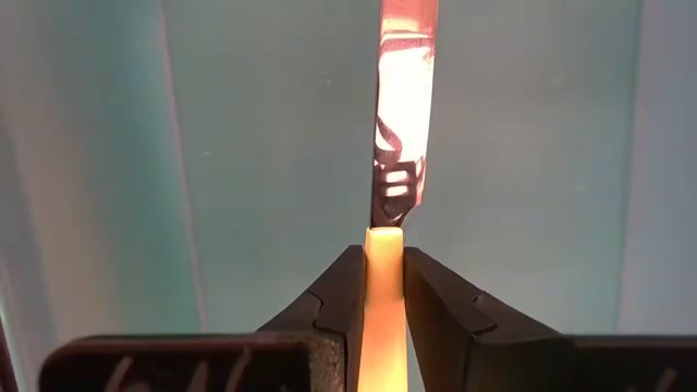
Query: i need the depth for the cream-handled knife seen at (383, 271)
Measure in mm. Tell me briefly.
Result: Somewhere near 99 millimetres.
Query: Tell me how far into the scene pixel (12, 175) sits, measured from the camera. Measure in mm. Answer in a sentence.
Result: Pixel (12, 175) sits about 144 millimetres away.
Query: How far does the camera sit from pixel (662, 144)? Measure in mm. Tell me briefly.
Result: 129 millimetres from the camera.
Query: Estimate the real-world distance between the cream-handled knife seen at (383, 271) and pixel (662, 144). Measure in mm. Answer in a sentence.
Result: It's about 117 millimetres.
